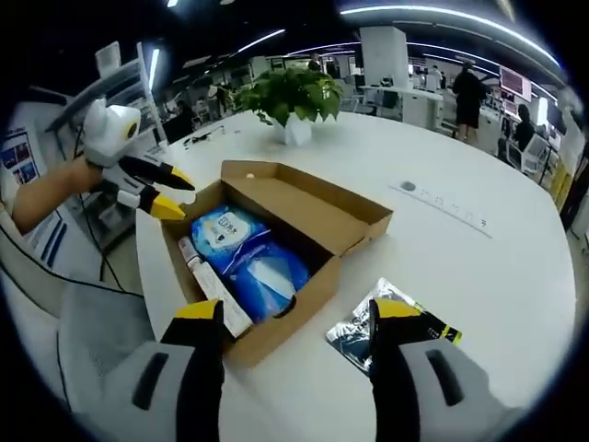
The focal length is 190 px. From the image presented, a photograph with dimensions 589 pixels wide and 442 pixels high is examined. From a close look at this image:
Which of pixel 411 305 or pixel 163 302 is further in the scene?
pixel 163 302

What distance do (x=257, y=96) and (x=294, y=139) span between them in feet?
0.701

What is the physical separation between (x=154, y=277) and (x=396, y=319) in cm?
42.6

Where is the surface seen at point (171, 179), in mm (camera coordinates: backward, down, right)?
(-241, -57, -183)

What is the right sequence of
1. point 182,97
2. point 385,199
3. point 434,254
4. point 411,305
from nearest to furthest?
point 411,305, point 434,254, point 385,199, point 182,97

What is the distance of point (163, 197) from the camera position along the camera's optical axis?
8.20 inches

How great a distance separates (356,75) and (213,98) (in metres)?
4.230

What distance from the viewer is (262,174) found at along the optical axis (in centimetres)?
44.8

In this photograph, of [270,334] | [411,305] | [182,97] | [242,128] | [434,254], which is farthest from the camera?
[182,97]

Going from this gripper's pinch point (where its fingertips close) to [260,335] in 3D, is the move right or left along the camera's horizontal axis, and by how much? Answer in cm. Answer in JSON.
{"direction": "left", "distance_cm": 4.4}

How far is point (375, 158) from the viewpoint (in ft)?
1.734

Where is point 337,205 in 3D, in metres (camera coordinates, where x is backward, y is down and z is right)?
(-0.363, -0.022, 0.080)

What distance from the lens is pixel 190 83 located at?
14.411 feet

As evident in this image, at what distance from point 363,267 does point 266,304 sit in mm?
159

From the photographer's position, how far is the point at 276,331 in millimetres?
174

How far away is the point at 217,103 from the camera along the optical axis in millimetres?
4756

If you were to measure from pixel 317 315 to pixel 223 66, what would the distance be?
6946 mm

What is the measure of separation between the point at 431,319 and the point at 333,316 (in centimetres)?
14.0

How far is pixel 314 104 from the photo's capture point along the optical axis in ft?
1.824

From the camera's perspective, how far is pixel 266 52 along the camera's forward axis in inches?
179.24

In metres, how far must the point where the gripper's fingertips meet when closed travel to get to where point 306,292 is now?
0.053

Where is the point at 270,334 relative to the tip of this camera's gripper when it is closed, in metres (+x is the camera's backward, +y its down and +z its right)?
(-0.041, 0.063, -0.037)

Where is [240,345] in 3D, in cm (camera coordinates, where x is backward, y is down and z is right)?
(-14.1, 11.5, -4.9)

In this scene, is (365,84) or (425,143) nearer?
(425,143)

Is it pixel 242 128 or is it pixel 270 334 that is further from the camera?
pixel 242 128

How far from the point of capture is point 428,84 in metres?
3.103

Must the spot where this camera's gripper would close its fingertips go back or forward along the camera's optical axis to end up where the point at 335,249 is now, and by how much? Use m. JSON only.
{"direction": "forward", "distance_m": 0.081}
